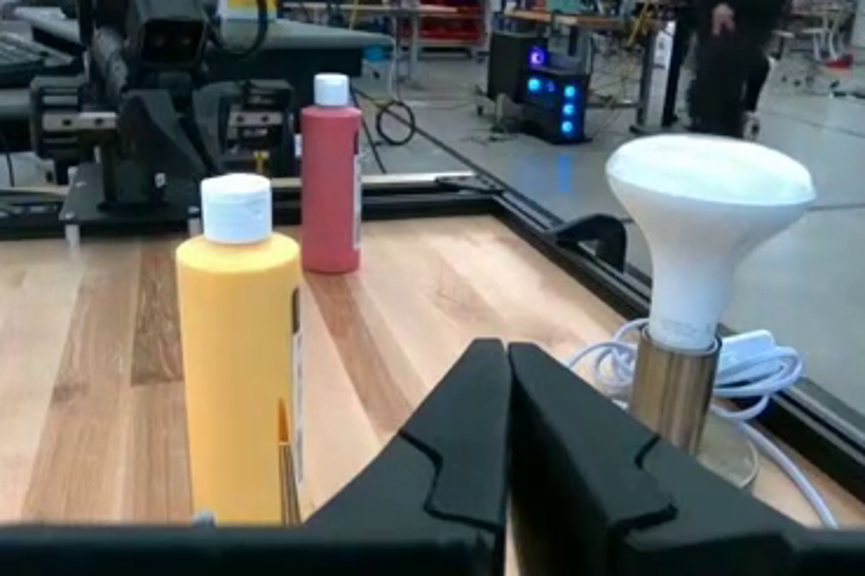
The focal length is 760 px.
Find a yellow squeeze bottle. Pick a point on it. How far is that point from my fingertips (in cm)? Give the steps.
Where the fingertips would meet: at (508, 372), depth ≈ 10.9 cm
Yellow squeeze bottle: at (237, 261), depth ≈ 29.6 cm
Ahead = object depth - fingertip depth = 29.6 - 10.9 = 18.7 cm
Right of the fingertips ≈ -8.7 cm
Down from the fingertips ≈ -1.1 cm
Distance = sqrt(ahead^2 + right^2 + down^2) = sqrt(18.7^2 + (-8.7)^2 + (-1.1)^2) = 20.7 cm
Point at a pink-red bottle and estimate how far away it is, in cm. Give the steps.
Position in the image: (331, 120)
Edge pixels: (330, 76), (330, 272)
Size in pixels = 272 - 76 = 196 px
Physical size ≈ 16.4 cm
Distance = focal length * physical size / size in pixels = 760 * 16.4 / 196 = 63.6 cm
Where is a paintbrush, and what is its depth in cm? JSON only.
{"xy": [284, 441], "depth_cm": 32.5}
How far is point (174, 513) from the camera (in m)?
0.358
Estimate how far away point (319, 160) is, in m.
0.619
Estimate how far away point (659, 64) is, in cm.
538.0
